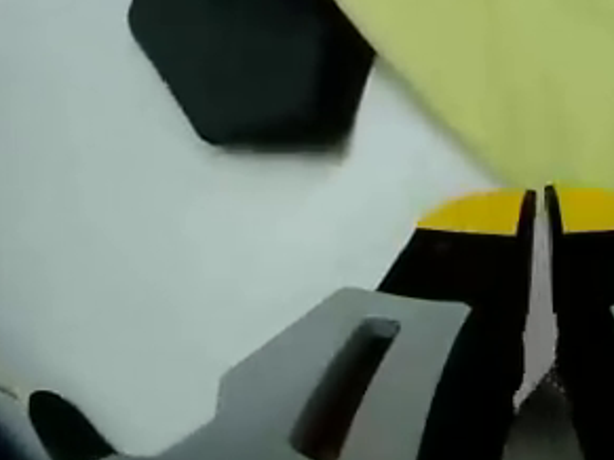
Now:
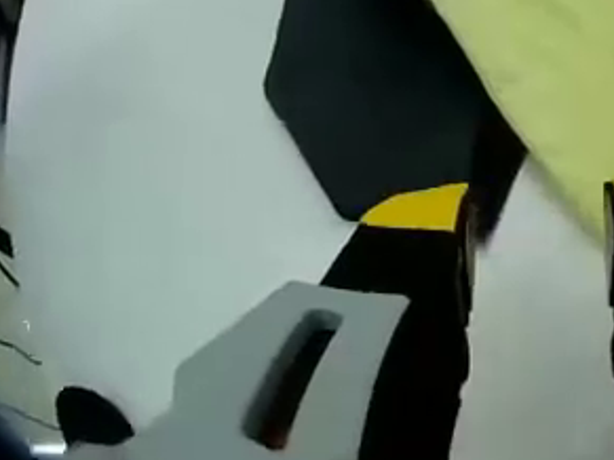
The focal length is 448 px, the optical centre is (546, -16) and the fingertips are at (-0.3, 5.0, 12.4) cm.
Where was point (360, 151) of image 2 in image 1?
[219, 72]
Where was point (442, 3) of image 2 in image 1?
out of view
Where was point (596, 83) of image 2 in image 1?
out of view
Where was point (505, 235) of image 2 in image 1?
[365, 142]
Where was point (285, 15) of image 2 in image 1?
out of view
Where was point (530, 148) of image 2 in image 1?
[380, 50]
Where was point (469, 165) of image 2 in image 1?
[319, 71]
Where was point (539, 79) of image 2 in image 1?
out of view
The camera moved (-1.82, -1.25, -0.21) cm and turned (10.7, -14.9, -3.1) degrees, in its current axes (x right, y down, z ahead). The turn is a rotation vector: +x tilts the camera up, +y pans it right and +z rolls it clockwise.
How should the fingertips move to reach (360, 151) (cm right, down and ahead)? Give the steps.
Match in image 1: (219, 72)
Lens distortion: too large to triangulate
Depth by eye ≈ 17.0 cm
Right of the camera ≈ -7.9 cm
Down from the camera ≈ 7.1 cm
Offset = (right, down, depth) − fingertips = (-7.9, 7.1, 17.0) − (-0.3, 5.0, 12.4) = (-7.6, 2.1, 4.6) cm
Would closing now pinch that exact spot? no
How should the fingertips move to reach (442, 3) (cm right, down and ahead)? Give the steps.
Match in image 1: out of view, so can't triangulate
Depth by eye ≈ 22.9 cm
Right of the camera = (x − centre x) × depth ÷ focal length = (442 − 546) × 22.9 ÷ 448 = -5.3 cm
Down from the camera = (y − centre y) × depth ÷ focal length = (3 − (-16)) × 22.9 ÷ 448 = 1.0 cm
Offset = (right, down, depth) − fingertips = (-5.3, 1.0, 22.9) − (-0.3, 5.0, 12.4) = (-5.0, -4.0, 10.5) cm
Would closing now pinch that exact spot? no
